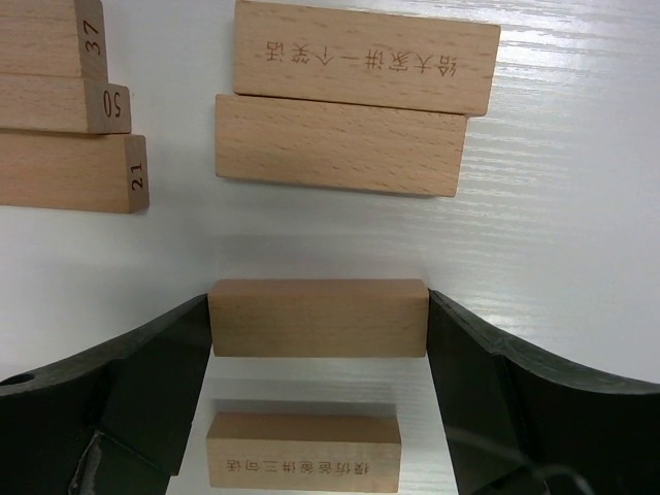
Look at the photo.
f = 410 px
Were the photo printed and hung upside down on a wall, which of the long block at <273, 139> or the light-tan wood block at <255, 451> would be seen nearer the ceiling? the light-tan wood block
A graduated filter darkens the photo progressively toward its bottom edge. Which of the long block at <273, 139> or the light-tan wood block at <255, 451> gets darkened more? the light-tan wood block
